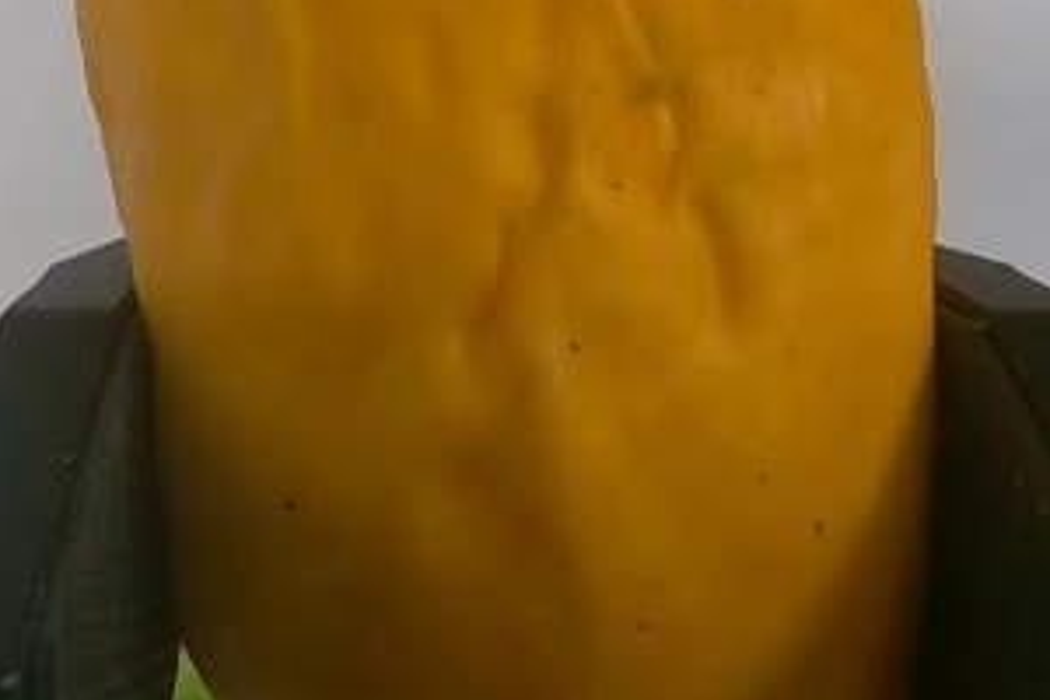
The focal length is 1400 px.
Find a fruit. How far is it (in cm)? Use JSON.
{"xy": [526, 222], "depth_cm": 6.7}
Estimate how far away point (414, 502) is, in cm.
7.0
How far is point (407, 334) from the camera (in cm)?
6.9
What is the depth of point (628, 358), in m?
0.07
